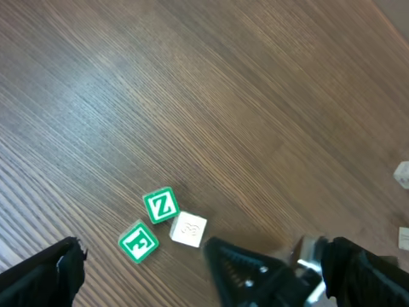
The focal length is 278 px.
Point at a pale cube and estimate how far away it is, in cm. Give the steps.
Position in the image: (188, 230)
Edges: (172, 223), (203, 234)
Apparent span = sqrt((203 - 172)**2 + (234 - 223)**2) = 33 px
True span ~ 3.4 cm
Depth = focal length * true span / apparent span = 278 * 3.4 / 33 = 28.6 cm
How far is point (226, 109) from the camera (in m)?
0.340
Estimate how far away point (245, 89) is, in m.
0.350
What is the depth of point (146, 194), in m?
0.306
